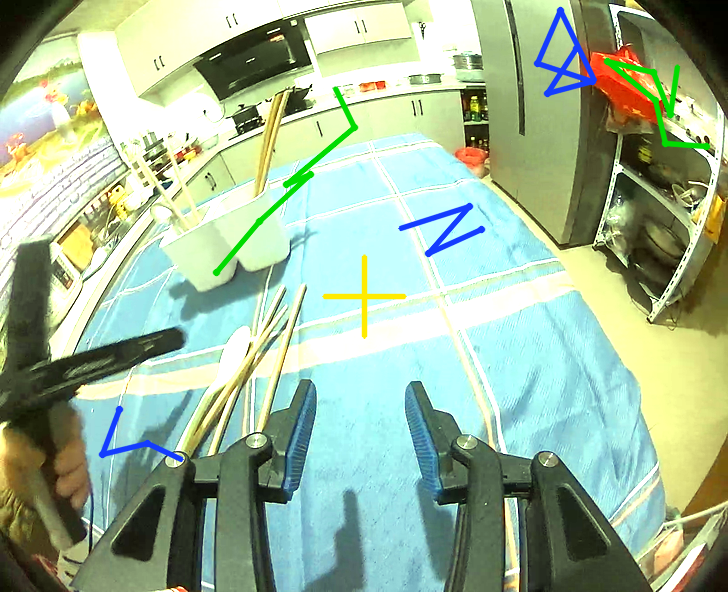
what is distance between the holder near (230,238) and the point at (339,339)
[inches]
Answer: 7.1
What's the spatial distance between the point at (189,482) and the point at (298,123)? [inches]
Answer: 90.4
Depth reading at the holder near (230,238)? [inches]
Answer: 11.6
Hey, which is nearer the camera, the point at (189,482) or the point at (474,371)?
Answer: point at (189,482)
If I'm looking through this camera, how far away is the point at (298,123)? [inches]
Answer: 68.2
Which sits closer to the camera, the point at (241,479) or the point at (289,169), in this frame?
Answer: point at (241,479)
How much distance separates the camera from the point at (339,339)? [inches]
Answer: 9.7
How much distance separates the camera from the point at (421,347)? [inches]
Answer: 8.7
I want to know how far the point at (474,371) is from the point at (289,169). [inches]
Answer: 24.5
